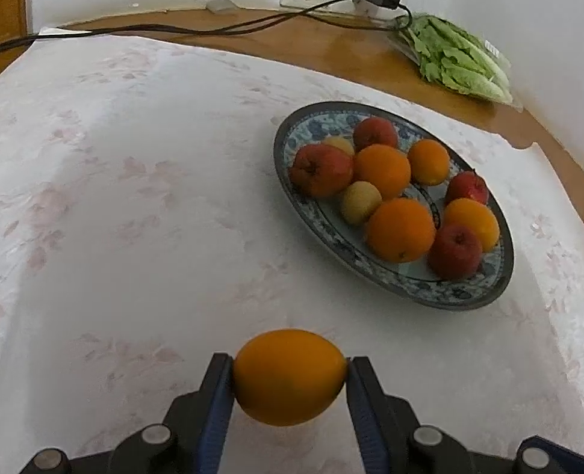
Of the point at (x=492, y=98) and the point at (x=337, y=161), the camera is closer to the point at (x=337, y=161).
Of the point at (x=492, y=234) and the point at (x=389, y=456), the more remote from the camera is the point at (x=492, y=234).
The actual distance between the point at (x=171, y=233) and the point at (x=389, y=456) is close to 0.139 meters.
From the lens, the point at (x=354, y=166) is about 0.209 meters away.
